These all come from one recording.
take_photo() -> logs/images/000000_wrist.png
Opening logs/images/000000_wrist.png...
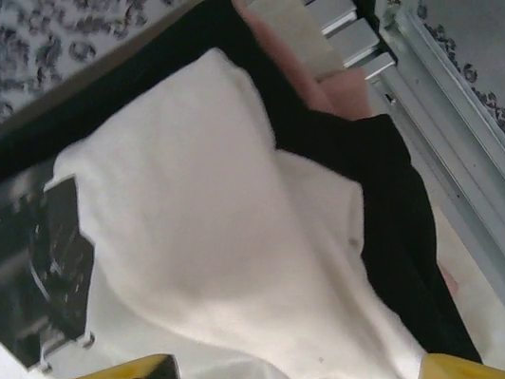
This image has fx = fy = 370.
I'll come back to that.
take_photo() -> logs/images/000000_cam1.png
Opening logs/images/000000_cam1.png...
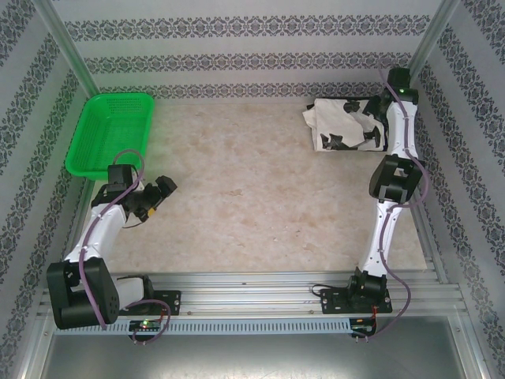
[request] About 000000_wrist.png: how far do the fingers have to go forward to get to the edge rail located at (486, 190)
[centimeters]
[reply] around 14.6 centimetres
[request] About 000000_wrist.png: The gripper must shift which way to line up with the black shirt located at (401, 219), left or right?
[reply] right
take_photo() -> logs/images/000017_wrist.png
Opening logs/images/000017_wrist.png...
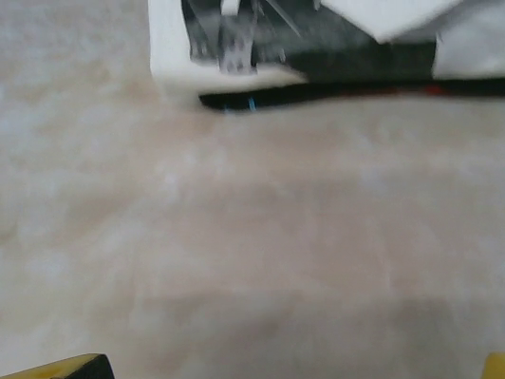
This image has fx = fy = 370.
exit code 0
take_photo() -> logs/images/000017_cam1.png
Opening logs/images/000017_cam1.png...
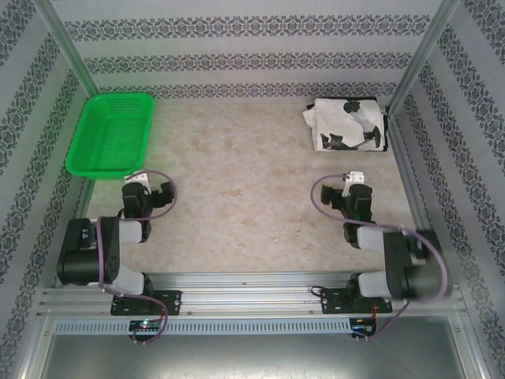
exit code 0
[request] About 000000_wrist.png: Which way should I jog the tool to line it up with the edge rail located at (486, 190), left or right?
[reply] right
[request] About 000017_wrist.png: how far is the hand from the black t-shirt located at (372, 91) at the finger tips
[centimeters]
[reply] around 21.7 centimetres
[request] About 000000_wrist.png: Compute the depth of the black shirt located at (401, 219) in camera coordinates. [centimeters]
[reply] around 15.3 centimetres
